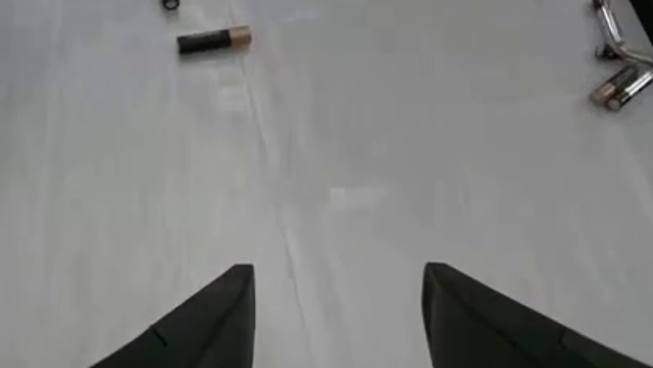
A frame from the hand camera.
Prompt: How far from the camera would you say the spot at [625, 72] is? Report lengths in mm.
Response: 372 millimeters

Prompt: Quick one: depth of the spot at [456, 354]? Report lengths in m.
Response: 0.090 meters

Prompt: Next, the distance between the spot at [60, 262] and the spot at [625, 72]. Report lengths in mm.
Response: 381 millimeters

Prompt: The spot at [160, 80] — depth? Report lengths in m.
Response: 0.285 meters

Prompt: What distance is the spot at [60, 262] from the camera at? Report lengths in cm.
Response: 23.3 centimeters

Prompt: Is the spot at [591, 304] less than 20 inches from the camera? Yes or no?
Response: yes

